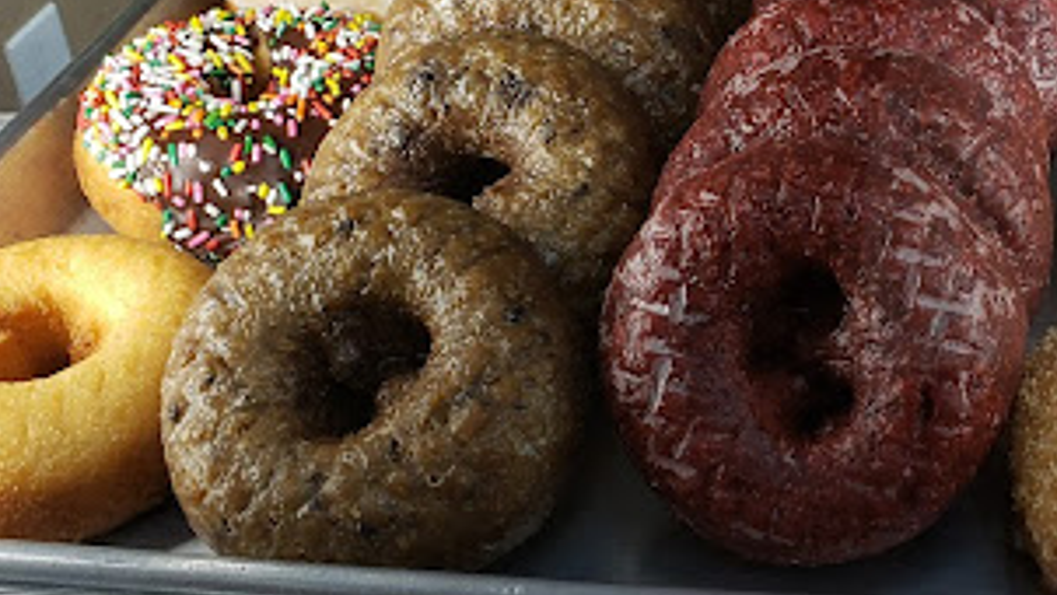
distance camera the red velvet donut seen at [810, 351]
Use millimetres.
Approx. 588 mm.

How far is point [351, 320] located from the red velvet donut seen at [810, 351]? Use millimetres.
Approx. 100 mm.

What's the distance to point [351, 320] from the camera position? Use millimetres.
Approx. 611 mm.

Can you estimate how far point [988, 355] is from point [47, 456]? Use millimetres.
Approx. 201 mm.

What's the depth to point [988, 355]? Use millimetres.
Approx. 585 mm.

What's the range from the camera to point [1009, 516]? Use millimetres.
Approx. 616 mm.

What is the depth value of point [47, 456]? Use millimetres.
Approx. 615 mm.

